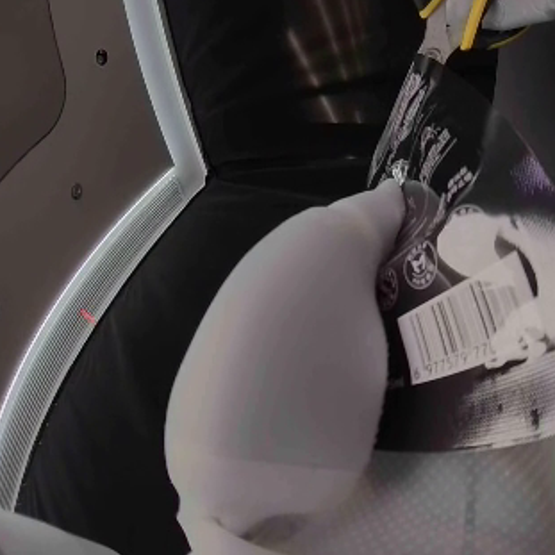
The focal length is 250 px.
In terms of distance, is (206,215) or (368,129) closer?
(368,129)

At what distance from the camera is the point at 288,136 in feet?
3.64

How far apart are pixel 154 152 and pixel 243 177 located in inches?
19.98

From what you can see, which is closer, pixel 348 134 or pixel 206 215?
pixel 348 134

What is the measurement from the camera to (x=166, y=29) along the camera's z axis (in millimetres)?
910

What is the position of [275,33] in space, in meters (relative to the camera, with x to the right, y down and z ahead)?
(-0.054, -0.797, 0.807)

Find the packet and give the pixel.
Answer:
(480, 302)

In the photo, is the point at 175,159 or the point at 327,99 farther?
the point at 175,159

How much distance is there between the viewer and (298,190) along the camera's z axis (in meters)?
1.12

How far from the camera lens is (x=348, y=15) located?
0.66m

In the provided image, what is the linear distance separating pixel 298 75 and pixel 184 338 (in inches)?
37.61

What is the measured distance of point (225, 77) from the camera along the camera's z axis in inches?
40.05

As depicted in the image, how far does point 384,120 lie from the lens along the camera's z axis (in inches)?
33.72

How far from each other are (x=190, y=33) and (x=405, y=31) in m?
0.97

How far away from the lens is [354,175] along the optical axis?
1016mm

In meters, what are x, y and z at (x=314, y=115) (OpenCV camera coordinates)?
(0.148, -0.587, 0.987)

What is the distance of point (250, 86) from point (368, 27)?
57.4 cm

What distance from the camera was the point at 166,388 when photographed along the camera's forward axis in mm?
774
